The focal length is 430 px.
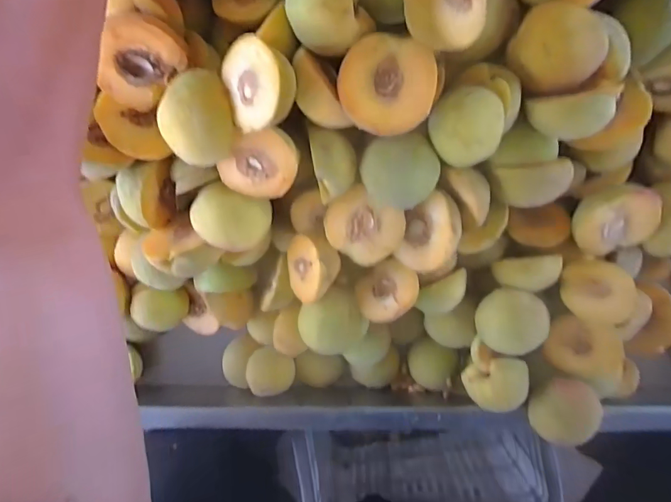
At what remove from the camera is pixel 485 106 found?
0.911ft

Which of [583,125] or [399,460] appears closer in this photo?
[583,125]

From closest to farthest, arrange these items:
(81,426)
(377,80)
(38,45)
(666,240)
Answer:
1. (81,426)
2. (38,45)
3. (377,80)
4. (666,240)

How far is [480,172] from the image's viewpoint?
0.32 metres

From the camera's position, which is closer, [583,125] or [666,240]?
[583,125]

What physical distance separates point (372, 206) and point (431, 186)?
0.05 m

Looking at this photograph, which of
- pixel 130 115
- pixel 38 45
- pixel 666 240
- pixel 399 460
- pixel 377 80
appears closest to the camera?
pixel 38 45

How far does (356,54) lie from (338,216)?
0.400 ft

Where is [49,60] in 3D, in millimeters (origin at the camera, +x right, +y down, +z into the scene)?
(-115, -77, 174)

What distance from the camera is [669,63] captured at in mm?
289

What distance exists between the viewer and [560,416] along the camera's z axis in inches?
14.94

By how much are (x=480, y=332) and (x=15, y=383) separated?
0.34 m

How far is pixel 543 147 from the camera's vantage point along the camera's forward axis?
304 mm

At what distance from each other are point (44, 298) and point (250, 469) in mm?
407

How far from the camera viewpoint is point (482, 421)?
83.7 centimetres

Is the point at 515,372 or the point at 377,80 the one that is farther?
the point at 515,372

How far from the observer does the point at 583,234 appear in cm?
36.3

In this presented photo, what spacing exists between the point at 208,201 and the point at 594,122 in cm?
27.9

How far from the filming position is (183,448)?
42.3 centimetres

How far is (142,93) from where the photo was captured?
0.31 meters

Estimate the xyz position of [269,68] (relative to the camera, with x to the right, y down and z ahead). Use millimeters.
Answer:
(-40, -111, 262)

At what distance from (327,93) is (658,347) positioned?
0.37 meters

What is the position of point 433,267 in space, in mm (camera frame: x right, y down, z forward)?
(76, 13, 337)
